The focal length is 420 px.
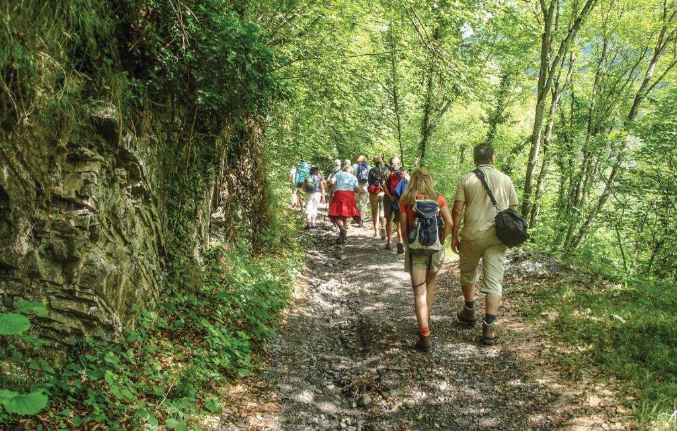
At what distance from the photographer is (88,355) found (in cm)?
340

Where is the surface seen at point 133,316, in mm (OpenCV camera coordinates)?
(-2046, 1008, 4191)

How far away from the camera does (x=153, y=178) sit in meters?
4.84

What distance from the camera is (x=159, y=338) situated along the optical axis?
442cm

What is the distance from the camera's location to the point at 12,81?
317 cm

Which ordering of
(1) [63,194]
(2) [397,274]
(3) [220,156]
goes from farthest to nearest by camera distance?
1. (2) [397,274]
2. (3) [220,156]
3. (1) [63,194]

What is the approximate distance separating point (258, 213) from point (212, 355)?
4.72m

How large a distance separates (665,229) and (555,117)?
1159 cm

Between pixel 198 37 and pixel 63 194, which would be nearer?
pixel 63 194

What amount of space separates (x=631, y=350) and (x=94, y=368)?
5.35 meters

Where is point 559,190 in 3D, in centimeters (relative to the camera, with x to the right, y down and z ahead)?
(792, -91, 1502)

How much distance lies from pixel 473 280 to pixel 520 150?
9.87 metres

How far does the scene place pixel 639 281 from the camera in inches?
226

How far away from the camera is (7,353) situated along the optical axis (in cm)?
293

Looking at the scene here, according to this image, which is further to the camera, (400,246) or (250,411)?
(400,246)

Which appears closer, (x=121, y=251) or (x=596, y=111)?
(x=121, y=251)

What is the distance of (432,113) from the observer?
15.6 metres

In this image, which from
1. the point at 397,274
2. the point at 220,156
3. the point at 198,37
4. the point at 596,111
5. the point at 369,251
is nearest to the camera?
the point at 198,37

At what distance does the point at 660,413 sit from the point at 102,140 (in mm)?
5541

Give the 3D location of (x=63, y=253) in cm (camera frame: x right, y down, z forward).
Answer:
(-227, 31, 346)

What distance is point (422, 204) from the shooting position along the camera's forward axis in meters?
5.25

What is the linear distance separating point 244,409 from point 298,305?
3.21 m

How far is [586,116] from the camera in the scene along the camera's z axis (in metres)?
16.0
